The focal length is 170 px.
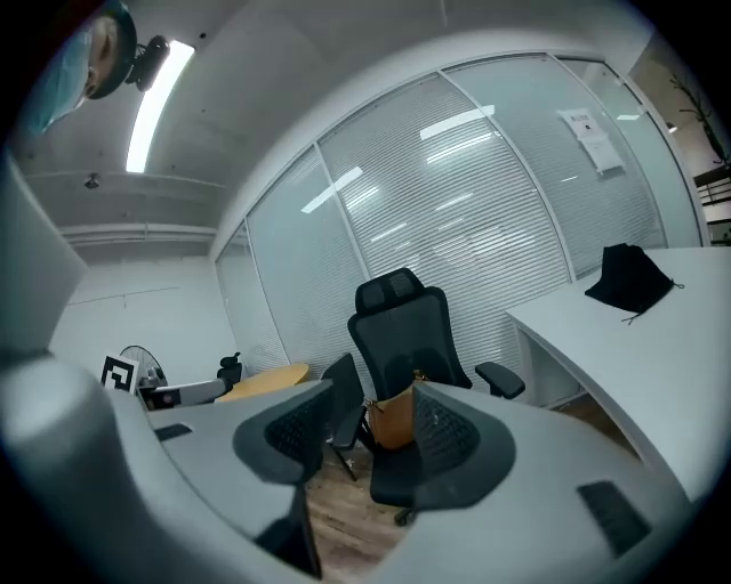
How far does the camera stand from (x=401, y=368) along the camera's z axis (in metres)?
0.804

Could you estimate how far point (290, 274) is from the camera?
1372 mm

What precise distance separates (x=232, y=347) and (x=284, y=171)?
7.563ft

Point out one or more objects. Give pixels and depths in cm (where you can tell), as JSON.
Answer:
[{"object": "chair", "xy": [410, 337], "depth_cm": 83.1}, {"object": "bag", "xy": [394, 421]}]

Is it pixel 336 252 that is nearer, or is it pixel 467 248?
pixel 467 248

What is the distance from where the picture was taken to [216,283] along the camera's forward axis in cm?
208.1

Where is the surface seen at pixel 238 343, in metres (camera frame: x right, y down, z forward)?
(-1.792, 0.718, 2.020)

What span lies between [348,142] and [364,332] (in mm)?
1320

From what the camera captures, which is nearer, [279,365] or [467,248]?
[467,248]

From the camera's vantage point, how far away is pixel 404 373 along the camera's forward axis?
79.4 centimetres

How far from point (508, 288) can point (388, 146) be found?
3.606 ft

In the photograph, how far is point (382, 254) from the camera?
1.019 meters

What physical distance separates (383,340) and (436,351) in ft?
0.897

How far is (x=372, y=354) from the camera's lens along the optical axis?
86.7 cm

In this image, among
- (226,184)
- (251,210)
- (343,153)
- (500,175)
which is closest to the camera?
(500,175)

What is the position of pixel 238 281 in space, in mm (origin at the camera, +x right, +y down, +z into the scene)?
(-1566, -136, 1809)

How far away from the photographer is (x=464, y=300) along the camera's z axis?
2.783 ft

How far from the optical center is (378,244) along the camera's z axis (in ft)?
3.350
